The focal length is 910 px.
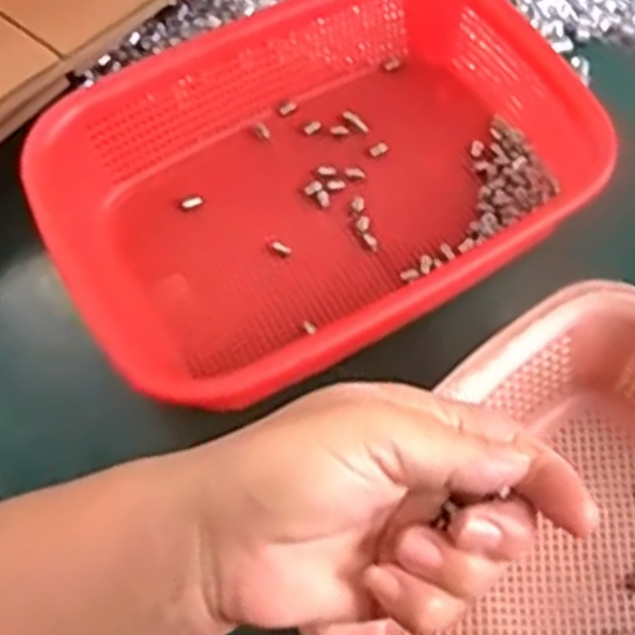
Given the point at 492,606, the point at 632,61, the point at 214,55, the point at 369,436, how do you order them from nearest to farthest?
the point at 369,436 < the point at 492,606 < the point at 214,55 < the point at 632,61

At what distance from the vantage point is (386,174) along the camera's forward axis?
1.788ft

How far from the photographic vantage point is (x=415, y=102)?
569mm

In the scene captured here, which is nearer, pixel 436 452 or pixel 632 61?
pixel 436 452

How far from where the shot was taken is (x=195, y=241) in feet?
1.77

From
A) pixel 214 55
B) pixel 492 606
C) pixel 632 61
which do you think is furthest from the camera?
pixel 632 61

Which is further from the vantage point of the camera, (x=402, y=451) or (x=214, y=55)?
(x=214, y=55)

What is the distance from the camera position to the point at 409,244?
1.715 ft

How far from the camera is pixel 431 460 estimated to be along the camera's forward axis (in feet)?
1.01

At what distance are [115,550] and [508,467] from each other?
0.13m

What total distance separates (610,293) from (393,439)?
0.16 metres

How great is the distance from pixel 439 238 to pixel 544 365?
0.12 m

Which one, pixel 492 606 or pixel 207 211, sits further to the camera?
pixel 207 211

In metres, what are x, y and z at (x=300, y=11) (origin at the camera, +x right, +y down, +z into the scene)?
(-0.010, -0.184, 0.534)

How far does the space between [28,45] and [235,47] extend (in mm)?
128

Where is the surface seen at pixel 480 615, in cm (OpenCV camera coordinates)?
(7.7, 13.6, 42.9)

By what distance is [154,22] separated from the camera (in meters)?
0.63

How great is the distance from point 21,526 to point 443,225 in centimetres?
28.9

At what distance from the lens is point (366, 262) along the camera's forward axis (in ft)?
1.71

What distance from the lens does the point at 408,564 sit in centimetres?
31.4

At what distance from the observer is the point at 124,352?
43.5 cm

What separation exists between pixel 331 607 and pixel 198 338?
22.4 cm

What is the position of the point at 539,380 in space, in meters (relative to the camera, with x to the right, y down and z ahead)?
(0.109, 0.030, 0.436)
